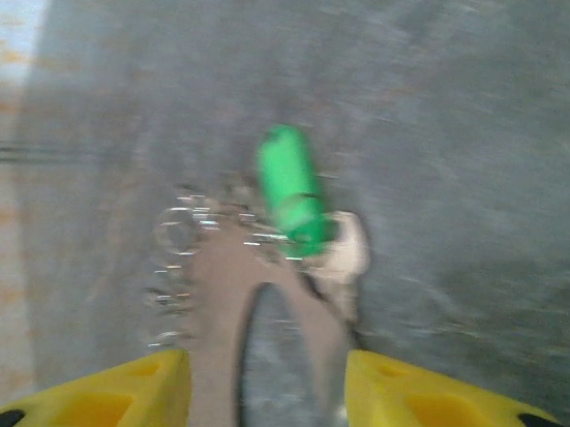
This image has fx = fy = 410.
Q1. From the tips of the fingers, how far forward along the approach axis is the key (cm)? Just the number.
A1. 3.8

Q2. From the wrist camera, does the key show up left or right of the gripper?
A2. right

